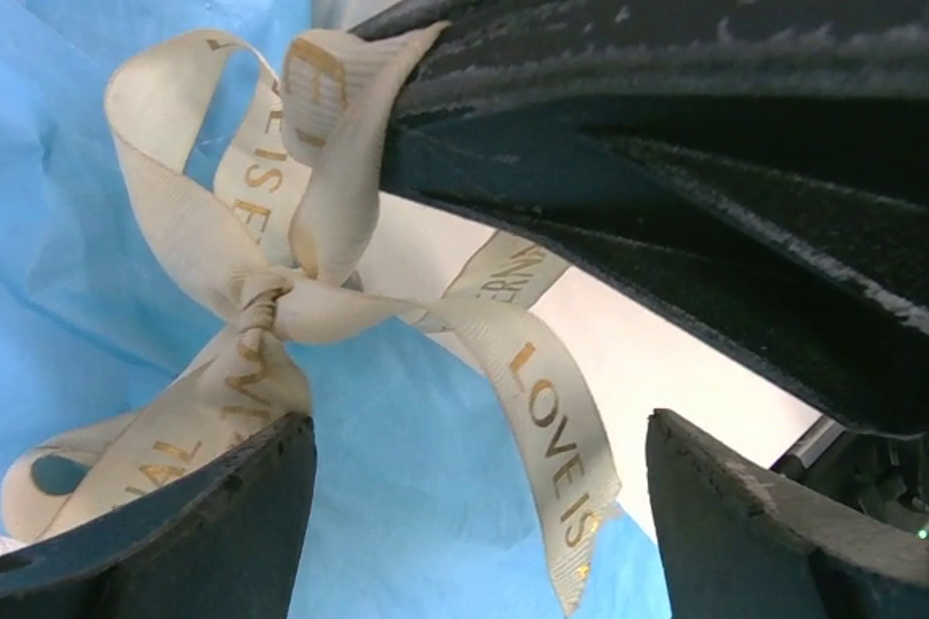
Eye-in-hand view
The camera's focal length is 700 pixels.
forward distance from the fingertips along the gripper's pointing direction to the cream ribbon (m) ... 0.012
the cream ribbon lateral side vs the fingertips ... left
